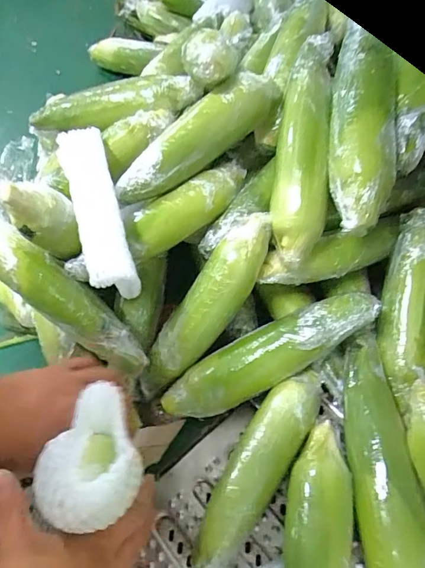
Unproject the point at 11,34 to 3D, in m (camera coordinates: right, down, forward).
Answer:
(-0.465, -0.578, 1.005)

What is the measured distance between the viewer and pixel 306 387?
1.417 feet

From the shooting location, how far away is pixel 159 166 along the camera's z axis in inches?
17.69

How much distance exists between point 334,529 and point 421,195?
0.357m

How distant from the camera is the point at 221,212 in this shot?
1.560ft

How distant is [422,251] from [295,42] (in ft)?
0.879

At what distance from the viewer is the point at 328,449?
0.405 meters

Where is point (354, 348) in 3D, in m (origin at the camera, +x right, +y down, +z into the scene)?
(0.144, 0.065, 0.440)

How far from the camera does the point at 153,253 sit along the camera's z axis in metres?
0.465

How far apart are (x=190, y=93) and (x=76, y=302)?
0.909 feet

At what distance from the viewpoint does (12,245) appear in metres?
0.452

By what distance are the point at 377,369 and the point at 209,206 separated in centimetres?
23.8

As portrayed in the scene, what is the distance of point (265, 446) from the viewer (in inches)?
15.97

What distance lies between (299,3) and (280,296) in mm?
341

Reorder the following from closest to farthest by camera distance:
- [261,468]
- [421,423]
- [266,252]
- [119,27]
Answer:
[421,423] → [261,468] → [266,252] → [119,27]

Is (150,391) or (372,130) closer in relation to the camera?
(372,130)

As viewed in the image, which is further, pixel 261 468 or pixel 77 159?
pixel 77 159

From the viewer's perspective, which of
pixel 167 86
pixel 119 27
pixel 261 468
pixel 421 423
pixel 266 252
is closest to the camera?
pixel 421 423

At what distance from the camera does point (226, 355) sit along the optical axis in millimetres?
451

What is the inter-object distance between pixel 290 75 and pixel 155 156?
159 mm

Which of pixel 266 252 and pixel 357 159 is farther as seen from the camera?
pixel 266 252

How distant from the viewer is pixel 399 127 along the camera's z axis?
1.310 feet

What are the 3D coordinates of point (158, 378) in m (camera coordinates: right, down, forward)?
(-0.059, 0.103, 0.474)
